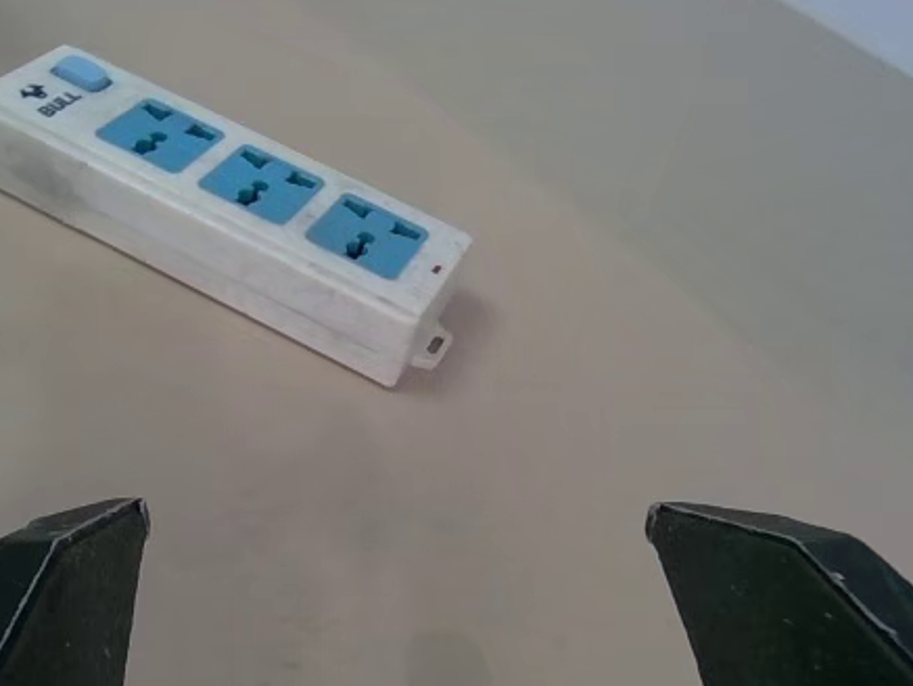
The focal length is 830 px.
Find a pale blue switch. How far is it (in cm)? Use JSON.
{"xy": [76, 70], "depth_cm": 27.4}
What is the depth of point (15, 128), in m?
0.259
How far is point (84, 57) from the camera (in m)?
0.281
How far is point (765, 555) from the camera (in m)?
0.079
